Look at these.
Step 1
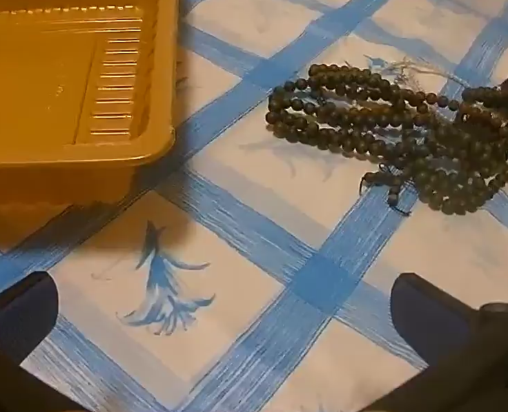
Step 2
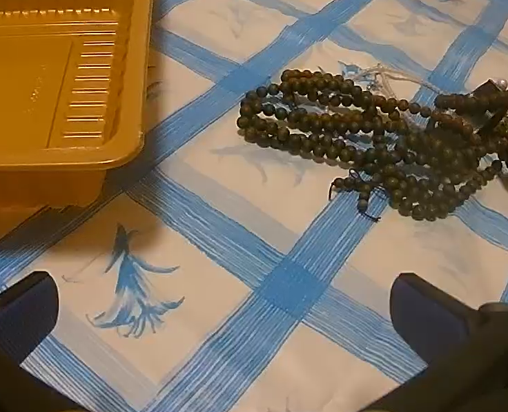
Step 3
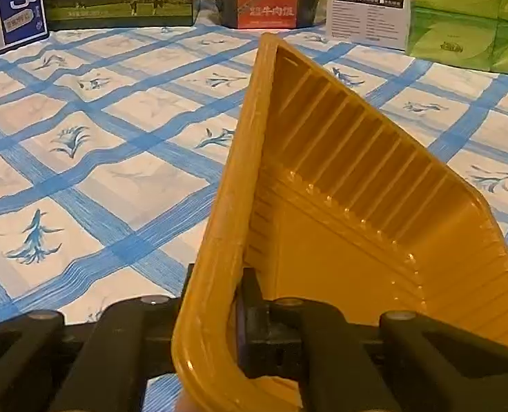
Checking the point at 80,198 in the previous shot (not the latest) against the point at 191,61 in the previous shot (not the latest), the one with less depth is the point at 80,198 in the previous shot (not the latest).
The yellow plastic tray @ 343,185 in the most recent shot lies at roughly 351 mm from the camera.
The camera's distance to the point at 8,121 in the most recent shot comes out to 537 mm.
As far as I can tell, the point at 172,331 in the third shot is 104 mm from the camera.
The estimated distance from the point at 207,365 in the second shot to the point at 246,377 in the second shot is 19 mm.
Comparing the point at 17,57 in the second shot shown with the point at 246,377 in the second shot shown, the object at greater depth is the point at 17,57 in the second shot shown.
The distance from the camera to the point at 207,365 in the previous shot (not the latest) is 227 mm.
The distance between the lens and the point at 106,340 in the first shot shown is 225 mm.
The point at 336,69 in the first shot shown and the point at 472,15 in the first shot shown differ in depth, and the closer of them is the point at 336,69 in the first shot shown.
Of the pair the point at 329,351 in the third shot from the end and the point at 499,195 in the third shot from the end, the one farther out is the point at 499,195 in the third shot from the end.
